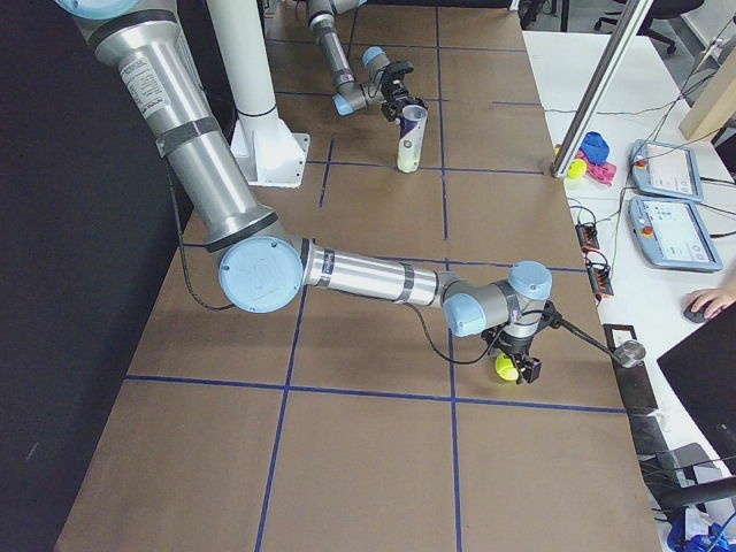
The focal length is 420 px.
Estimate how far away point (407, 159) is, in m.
1.40
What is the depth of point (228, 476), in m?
0.91
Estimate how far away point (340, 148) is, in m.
1.53
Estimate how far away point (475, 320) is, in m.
0.74
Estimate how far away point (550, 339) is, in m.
1.09
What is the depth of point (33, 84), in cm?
77.4
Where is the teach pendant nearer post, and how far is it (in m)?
(672, 171), 1.846 m
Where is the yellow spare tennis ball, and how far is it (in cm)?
(579, 169), 154.8 cm
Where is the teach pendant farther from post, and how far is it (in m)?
(672, 235), 1.420 m
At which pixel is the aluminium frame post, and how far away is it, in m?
(627, 25), 1.029 m
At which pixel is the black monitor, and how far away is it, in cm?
(704, 368), 87.7 cm
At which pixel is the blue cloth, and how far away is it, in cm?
(593, 145), 168.3 cm
